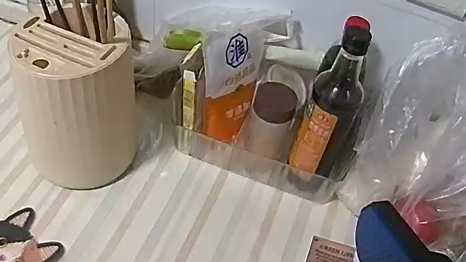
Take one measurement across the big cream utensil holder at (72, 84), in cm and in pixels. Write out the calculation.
Physical span ≈ 14.2 cm
Edge pixels: (17, 106), (134, 96)
Span in the image = √((134 − 17)² + (106 − 96)²) = 117 px
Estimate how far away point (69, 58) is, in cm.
48.7
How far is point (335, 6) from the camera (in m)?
0.57
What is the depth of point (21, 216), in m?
0.55
